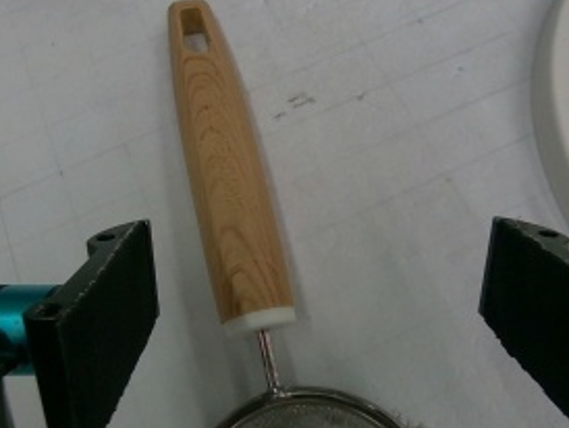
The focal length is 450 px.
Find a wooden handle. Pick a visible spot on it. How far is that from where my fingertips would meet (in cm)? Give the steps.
Where the fingertips would meet: at (307, 254), depth: about 11.2 cm
Wooden handle: at (225, 167), depth: about 13.3 cm
Forward = object depth - fingertip depth = 13.3 - 11.2 = 2.1 cm
Right of the fingertips: about -2.2 cm
Down from the fingertips: about -2.4 cm
Straight-line distance = sqrt(forward^2 + right^2 + down^2) = sqrt(2.1^2 + (-2.2)^2 + (-2.4)^2) = 3.9 cm
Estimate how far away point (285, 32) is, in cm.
17.1
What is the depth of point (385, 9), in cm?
17.1
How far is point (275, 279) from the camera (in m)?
0.122
